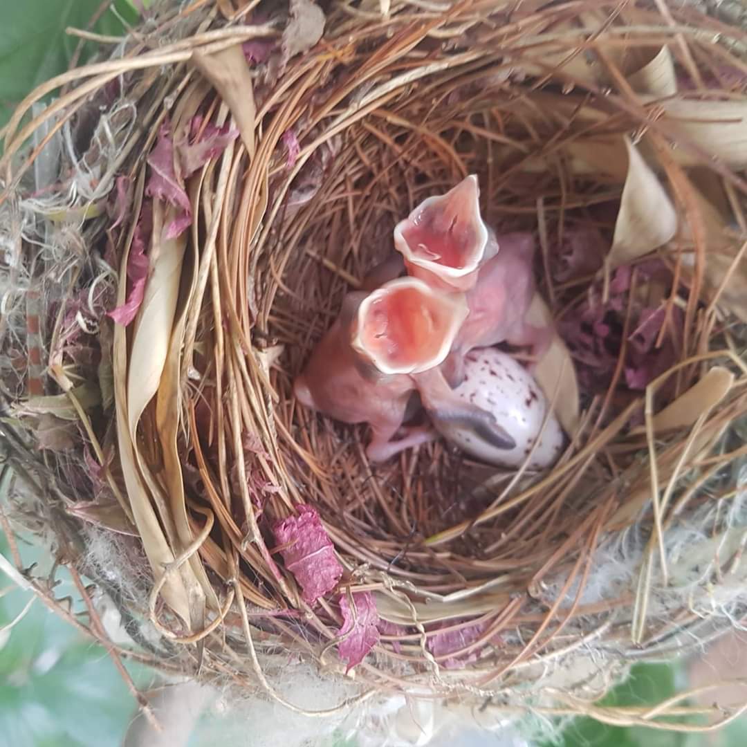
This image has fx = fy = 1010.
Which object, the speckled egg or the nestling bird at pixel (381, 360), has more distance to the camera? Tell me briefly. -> Probably the speckled egg.
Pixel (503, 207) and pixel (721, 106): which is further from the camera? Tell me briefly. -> Farther: pixel (503, 207)
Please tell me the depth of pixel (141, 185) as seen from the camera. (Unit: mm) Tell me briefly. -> Its depth is about 129 mm.
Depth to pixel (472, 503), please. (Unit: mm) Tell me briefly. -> I'd say 174 mm.
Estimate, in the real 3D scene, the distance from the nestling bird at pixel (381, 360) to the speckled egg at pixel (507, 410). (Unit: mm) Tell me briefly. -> Just about 31 mm.
